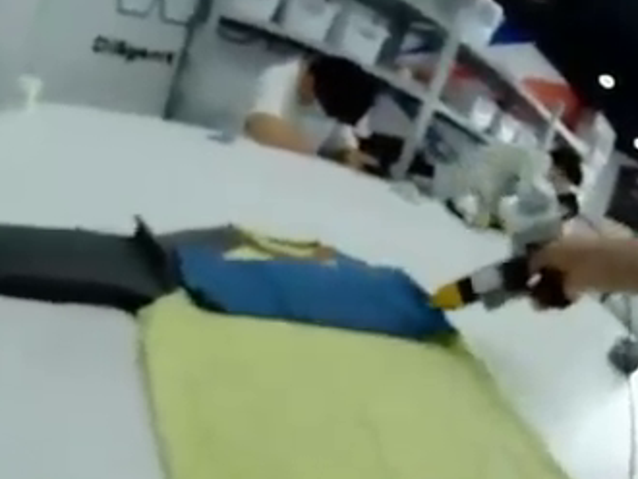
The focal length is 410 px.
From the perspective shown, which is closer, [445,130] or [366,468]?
[366,468]

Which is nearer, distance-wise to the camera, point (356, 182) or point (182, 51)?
point (356, 182)

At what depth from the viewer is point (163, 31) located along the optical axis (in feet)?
7.64

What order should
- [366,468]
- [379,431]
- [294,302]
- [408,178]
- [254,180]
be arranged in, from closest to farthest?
[366,468] → [379,431] → [294,302] → [254,180] → [408,178]

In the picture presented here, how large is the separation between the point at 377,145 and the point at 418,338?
2.75 metres

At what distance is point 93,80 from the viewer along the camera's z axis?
223.8 cm

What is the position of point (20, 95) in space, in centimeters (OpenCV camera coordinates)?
(-60.9, -35.3, 68.3)

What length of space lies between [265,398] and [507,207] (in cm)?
35.2

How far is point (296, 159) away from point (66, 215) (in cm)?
83.2

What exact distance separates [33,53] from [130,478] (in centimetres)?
274.9

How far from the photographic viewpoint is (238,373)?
0.27 meters

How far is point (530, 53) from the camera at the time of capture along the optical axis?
3.83 m

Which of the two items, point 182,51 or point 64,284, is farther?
point 182,51

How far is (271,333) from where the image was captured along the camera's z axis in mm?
327

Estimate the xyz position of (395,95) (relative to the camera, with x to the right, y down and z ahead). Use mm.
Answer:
(661, -1194, 3230)

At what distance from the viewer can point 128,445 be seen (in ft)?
0.58

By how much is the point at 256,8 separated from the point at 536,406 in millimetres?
2256

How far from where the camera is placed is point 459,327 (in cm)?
52.2

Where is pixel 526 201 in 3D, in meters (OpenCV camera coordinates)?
(0.238, -0.053, 0.427)

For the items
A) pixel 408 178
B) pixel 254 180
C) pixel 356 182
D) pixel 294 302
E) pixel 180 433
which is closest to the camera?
pixel 180 433

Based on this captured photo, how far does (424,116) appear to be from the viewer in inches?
106.76

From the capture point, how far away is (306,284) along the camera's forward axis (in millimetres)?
422

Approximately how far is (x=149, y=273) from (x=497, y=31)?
4.38 meters
